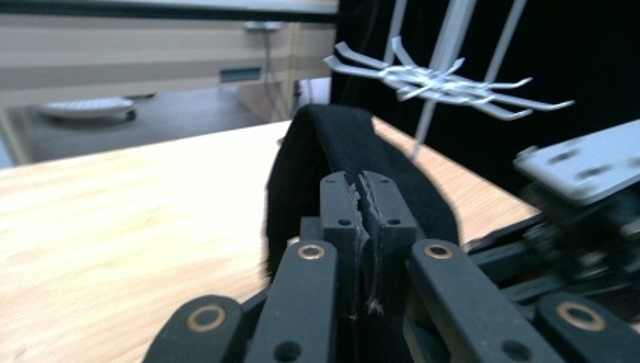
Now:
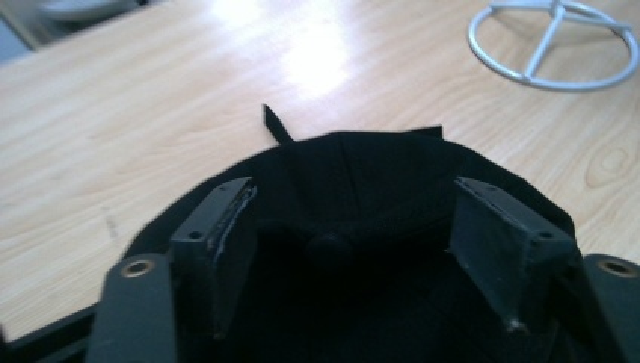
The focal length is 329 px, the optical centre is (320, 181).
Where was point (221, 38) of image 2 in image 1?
[160, 191]
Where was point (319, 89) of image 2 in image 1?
[217, 250]
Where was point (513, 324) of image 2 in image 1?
on the gripper
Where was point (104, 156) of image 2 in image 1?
[14, 277]
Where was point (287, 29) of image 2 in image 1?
[213, 194]
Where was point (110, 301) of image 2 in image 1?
on the gripper
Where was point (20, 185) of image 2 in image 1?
out of view
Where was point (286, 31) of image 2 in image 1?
[212, 195]
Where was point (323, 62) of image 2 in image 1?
[229, 228]
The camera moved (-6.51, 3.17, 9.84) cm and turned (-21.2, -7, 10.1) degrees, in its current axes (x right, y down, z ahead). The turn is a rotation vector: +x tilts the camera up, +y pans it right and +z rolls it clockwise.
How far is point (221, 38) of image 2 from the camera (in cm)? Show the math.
Same point in image 1: (160, 191)
Lens distortion: small
With the camera's turn undone = (160, 191) rotated by (21.2, 7, -10.1) degrees = (195, 93)
Shift in y = 93 - 38 = 55 px
Pixels from centre = 93 - 181 = -88 px
Depth = (focal length × move down - pixels from centre × move ahead) / shift = (329 × 3.17 - (-88) × 9.84) / 55 = (1042.93 - (-865.92)) / 55 = 1908.85 / 55 = 34.7 cm
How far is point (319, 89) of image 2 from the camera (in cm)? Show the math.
Same point in image 1: (217, 250)
Lens distortion: small
With the camera's turn undone = (217, 250) rotated by (21.2, 7, -10.1) degrees = (264, 140)
Shift in x = 264 - 319 = -55 px
Pixels from centre = 264 - 320 = -56 px
Depth = (focal length × move right - pixels from centre × move ahead) / shift = (329 × (-6.51) - (-56) × 9.84) / (-55) = (-2141.79 - (-551.04)) / (-55) = -1590.75 / (-55) = 28.9 cm
